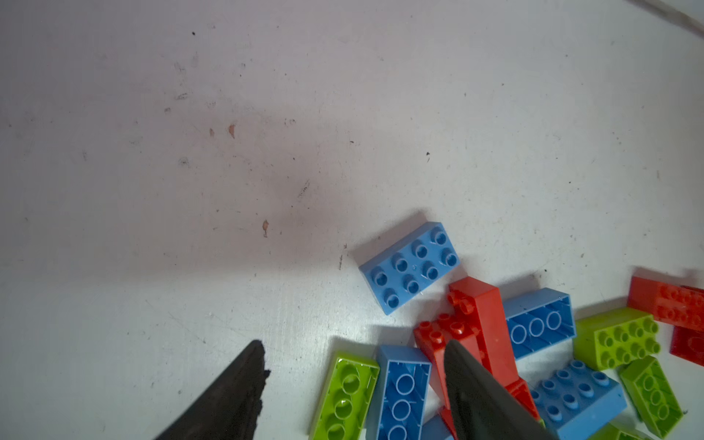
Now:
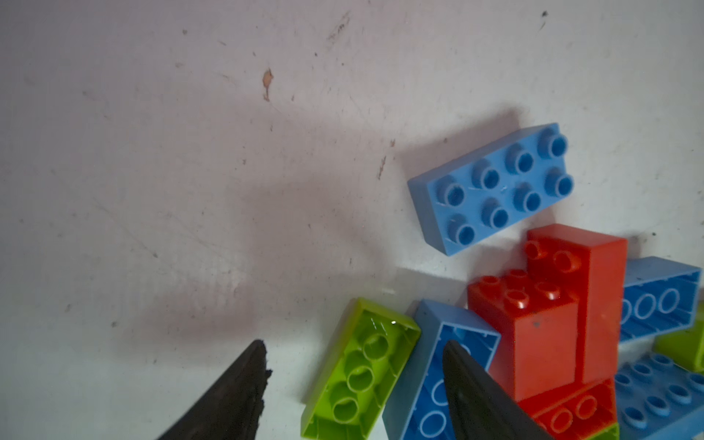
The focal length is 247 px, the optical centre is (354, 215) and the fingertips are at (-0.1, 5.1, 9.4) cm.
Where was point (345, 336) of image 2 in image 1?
[330, 379]
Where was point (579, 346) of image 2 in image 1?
[487, 364]
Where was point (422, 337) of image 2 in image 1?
[380, 373]
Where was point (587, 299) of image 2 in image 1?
[482, 330]
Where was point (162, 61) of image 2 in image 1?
[205, 228]
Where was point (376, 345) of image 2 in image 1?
[352, 383]
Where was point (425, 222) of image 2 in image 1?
[373, 293]
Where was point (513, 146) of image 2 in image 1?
[415, 242]
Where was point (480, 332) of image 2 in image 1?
[416, 363]
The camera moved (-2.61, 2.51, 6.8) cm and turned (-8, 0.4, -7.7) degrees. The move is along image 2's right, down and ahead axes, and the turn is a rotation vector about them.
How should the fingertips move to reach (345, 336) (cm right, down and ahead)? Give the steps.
Same point in image 1: (330, 379)
Lens distortion: small
With the camera's turn undone = (330, 379) rotated by (8, -0.4, 7.7) degrees = (312, 329)
Disparity in x = 312 − 345 = -33 px
Pixels from centre = 312 − 354 = -42 px
Depth = (focal length × move right − pixels from centre × move ahead) / disparity = (247 × (-2.61) − (-42) × 6.8) / (-33) = (-644.67 − (-285.6)) / (-33) = -359.07 / (-33) = 10.9 cm
Right of the camera ≈ -0.4 cm
Down from the camera ≈ 5.0 cm
Offset = (right, down, depth) − fingertips = (-0.4, 5.0, 10.9) − (-0.1, 5.1, 9.4) = (-0.3, -0.1, 1.5) cm
Between the fingers? maybe
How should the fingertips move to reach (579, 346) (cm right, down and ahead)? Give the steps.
Same point in image 1: (487, 364)
Lens distortion: small
With the camera's turn undone = (487, 364) rotated by (8, -0.4, 7.7) degrees = (458, 335)
Disparity in x = 458 − 579 = -121 px
Pixels from centre = 458 − 354 = 104 px
Depth = (focal length × move right − pixels from centre × move ahead) / disparity = (247 × (-2.61) − 104 × 6.8) / (-121) = (-644.67 − 707.2) / (-121) = -1351.87 / (-121) = 11.2 cm
Right of the camera ≈ 10.3 cm
Down from the camera ≈ 5.6 cm
Offset = (right, down, depth) − fingertips = (10.3, 5.6, 11.2) − (-0.1, 5.1, 9.4) = (10.4, 0.5, 1.8) cm
Between the fingers? no
